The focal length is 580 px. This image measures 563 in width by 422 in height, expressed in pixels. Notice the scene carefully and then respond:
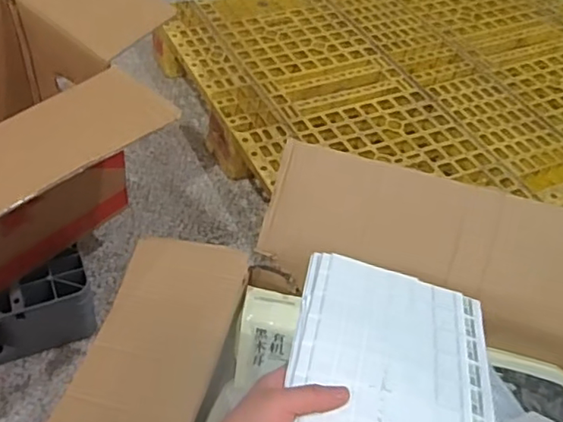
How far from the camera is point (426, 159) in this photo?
1.339m

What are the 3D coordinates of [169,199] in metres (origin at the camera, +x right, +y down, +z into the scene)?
(-0.273, -0.027, 1.349)

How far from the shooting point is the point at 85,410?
1.965 feet

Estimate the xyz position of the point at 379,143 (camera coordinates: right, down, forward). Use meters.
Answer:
(0.209, -0.151, 1.354)

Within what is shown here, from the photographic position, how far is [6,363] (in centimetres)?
101.4

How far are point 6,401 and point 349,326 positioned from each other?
750 mm

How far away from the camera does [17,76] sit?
1.082 meters

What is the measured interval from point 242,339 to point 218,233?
1.940 ft

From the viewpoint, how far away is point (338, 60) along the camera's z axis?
157.1cm

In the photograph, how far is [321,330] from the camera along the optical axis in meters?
0.511

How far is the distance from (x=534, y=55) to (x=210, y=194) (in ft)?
3.322

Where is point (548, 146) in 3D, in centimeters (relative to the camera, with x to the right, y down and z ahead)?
(60.3, -14.9, 144.0)

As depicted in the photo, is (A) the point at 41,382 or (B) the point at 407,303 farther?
(A) the point at 41,382

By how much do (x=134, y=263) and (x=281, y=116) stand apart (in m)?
0.729

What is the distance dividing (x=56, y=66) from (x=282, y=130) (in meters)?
0.530

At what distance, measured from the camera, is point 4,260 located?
35.38 inches

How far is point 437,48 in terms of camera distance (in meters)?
1.683

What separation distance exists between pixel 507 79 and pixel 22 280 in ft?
4.300

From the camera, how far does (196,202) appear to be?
1348mm
